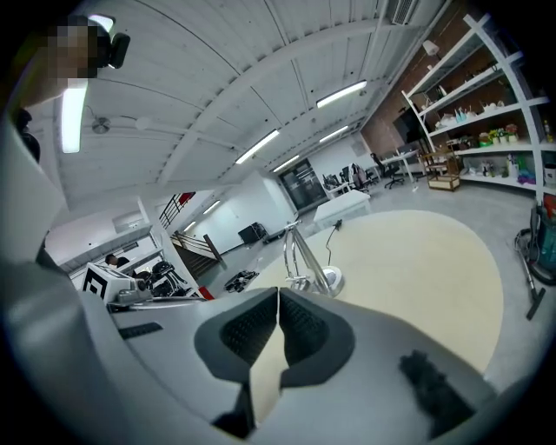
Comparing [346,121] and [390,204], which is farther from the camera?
[346,121]

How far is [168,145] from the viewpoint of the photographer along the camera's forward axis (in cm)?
160.4

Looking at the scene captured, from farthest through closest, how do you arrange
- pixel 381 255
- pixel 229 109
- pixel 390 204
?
pixel 390 204, pixel 229 109, pixel 381 255

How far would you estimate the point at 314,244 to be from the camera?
2.714 ft

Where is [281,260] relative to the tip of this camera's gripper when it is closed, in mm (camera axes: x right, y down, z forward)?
(13, 194, 747)

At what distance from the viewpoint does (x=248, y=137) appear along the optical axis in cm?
284.2

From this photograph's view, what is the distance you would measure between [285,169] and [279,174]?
33.0 centimetres

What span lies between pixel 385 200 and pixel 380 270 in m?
3.458

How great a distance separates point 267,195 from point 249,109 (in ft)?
10.162

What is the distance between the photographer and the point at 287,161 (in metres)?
5.003

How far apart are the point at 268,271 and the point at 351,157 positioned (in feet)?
19.355

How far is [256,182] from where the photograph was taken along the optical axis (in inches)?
190.66

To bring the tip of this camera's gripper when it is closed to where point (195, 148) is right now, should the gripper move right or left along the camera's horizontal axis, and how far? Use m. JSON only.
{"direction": "left", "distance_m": 1.708}

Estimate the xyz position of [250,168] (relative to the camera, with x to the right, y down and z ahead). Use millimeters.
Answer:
(-1130, -2056, 4584)

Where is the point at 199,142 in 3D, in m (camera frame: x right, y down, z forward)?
(-1.584, -1.562, 2.061)

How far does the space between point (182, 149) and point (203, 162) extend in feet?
3.564

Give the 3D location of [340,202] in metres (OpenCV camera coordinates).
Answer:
(0.729, -0.260, 1.498)

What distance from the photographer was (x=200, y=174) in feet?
10.373

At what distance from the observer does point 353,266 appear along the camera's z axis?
442mm

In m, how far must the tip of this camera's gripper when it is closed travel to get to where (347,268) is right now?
0.440

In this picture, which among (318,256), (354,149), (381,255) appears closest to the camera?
(381,255)

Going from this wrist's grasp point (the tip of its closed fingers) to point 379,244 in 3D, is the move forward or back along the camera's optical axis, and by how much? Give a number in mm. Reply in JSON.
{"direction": "forward", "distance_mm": 353}

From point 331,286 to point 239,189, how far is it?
17.140 ft

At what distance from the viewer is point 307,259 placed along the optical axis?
0.389 m

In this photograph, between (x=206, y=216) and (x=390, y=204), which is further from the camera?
(x=206, y=216)

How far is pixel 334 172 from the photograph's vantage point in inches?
197.38

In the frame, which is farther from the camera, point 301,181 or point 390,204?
point 301,181
